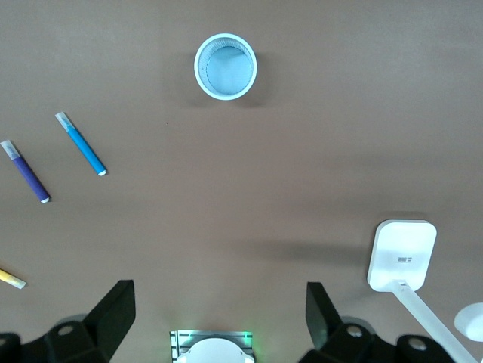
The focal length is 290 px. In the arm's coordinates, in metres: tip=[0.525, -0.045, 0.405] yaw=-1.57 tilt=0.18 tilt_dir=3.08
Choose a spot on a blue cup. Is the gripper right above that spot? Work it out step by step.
Blue cup: at (225, 66)
Spot straight below the gripper: (237, 152)
Error right in the image ~ -0.019 m
Error up in the image ~ 0.151 m
Image right, in the arm's axes = (cos(yaw), sin(yaw)) = (cos(-1.57), sin(-1.57)) = (0.001, -1.000)
Image up, in the arm's axes = (-sin(yaw), cos(yaw)) = (1.000, 0.001)
Move = error right * image right + error up * image up = -0.019 * (0.001, -1.000) + 0.151 * (1.000, 0.001) = (0.151, 0.019) m
Target = tip + move = (0.525, -0.045) + (0.151, 0.019) = (0.676, -0.026) m
Length of the move = sqrt(0.151**2 + 0.019**2) = 0.152 m
Lined up (within 0.02 m)? 0.152 >= 0.02, so no
